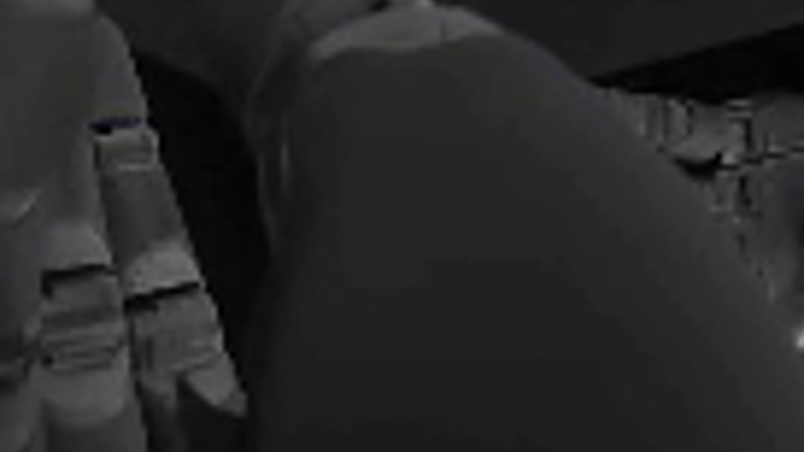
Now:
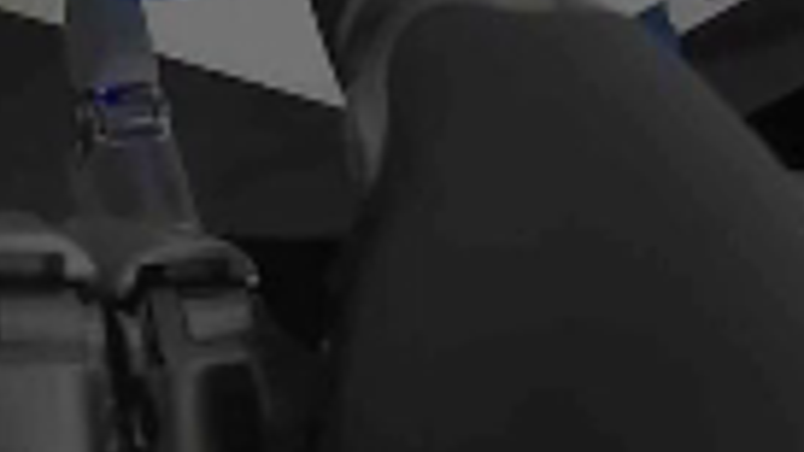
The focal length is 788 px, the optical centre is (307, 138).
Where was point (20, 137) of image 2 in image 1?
out of view
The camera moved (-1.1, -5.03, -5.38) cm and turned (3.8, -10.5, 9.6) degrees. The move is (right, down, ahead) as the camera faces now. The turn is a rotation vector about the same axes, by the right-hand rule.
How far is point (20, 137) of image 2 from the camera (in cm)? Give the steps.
In image 1: out of view, so can't triangulate
Estimated depth ≈ 24.4 cm
